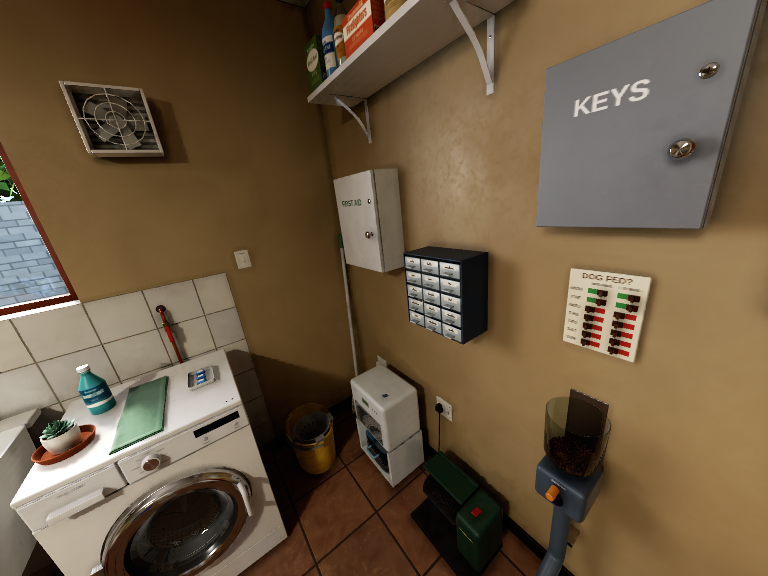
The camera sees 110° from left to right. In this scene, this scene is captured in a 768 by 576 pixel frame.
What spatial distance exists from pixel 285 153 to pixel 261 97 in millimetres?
277

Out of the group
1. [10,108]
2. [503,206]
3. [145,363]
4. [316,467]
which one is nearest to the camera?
[503,206]

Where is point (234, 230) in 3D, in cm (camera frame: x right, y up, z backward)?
(-81.4, 31.3, -147.8)

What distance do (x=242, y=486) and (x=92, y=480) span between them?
0.459 m

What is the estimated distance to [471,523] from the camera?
1097 millimetres

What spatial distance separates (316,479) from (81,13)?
238.8 cm

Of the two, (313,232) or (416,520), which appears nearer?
(416,520)

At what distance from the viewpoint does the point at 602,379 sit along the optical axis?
0.790m

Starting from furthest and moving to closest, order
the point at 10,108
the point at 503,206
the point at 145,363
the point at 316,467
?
the point at 316,467
the point at 145,363
the point at 10,108
the point at 503,206

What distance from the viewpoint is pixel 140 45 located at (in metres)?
1.144

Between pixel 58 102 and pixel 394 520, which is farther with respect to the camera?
pixel 394 520

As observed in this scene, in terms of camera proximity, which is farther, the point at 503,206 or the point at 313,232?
the point at 313,232

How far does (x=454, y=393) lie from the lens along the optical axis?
53.10 inches

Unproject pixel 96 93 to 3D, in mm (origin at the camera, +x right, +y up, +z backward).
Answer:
(-1148, 777, -1084)

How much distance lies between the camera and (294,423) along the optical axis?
5.934 ft

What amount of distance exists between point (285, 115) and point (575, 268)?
1.604m

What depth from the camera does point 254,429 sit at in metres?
1.754

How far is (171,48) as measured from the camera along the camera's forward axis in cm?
120.0

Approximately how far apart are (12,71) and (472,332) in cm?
191.2

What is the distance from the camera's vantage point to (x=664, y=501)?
0.748 metres

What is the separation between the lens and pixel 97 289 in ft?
3.969

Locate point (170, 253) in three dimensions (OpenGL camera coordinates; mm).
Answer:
(-1050, 170, -1336)

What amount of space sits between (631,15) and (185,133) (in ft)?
5.336
